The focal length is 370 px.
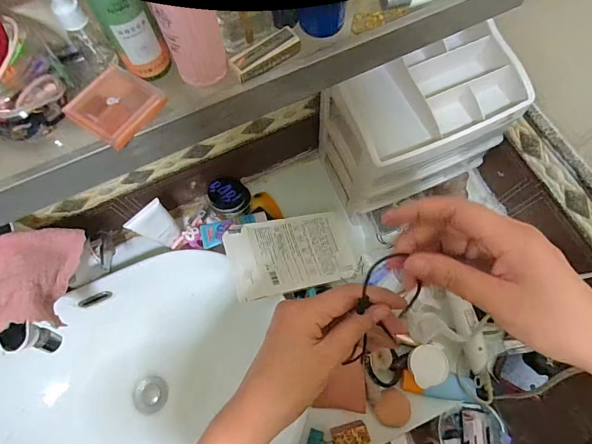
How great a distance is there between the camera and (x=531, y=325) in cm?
21.9

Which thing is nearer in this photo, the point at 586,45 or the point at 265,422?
the point at 265,422

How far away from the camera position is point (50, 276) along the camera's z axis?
46.2 centimetres

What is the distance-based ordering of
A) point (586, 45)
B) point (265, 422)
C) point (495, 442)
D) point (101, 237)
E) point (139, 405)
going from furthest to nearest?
1. point (495, 442)
2. point (139, 405)
3. point (101, 237)
4. point (586, 45)
5. point (265, 422)

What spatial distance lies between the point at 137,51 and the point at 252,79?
0.094 m

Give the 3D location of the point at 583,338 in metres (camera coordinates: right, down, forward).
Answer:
(0.167, 0.067, 0.215)

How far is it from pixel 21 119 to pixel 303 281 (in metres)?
0.410

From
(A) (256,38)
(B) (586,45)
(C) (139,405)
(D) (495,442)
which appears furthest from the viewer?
(D) (495,442)

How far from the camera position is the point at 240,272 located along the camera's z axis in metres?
0.588

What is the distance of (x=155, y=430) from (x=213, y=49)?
0.676m

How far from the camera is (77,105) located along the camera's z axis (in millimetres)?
300

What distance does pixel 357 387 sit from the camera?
572 millimetres

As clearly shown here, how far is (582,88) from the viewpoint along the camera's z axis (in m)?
0.457

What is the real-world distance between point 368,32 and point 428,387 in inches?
19.55

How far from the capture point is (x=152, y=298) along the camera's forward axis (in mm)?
682

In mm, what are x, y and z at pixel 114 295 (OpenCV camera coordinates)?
(-322, 130, 645)

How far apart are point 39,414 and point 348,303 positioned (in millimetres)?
632

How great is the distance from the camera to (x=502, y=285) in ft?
0.732

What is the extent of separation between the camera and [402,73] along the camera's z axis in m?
0.499

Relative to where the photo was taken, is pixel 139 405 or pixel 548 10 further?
pixel 139 405

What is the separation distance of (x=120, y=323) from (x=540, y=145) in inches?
29.44

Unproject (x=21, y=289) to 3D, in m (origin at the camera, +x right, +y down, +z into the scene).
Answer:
(-0.319, 0.079, 0.421)

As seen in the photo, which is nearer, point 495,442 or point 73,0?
point 73,0
